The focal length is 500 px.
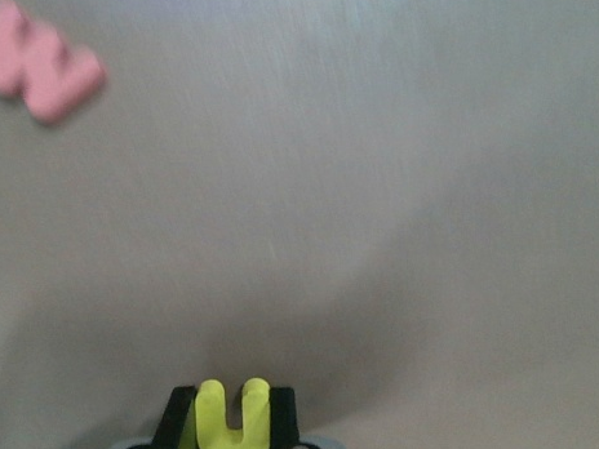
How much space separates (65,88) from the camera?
0.472 feet

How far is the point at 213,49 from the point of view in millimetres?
153

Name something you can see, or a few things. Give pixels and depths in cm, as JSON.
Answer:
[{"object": "small yellow u-shaped toy letter", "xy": [231, 448], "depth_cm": 14.6}]

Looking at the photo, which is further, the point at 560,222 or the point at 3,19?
the point at 560,222

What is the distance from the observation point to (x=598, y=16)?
0.16 m

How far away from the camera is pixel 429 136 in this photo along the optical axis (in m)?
0.16

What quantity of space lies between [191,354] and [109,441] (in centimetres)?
4.2

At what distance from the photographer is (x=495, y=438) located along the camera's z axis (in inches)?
6.68

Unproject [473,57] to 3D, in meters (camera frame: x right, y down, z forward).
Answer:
(0.053, -0.051, 0.157)

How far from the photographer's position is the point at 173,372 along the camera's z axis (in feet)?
0.53

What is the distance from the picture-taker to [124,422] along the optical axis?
16.3cm

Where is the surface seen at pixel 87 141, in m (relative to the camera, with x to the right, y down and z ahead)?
(-0.067, -0.026, 0.154)

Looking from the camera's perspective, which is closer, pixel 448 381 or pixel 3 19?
pixel 3 19

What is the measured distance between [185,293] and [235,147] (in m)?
0.05

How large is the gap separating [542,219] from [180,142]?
0.12 meters

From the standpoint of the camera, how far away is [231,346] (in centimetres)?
16.2

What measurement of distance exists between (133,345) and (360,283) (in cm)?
7.7
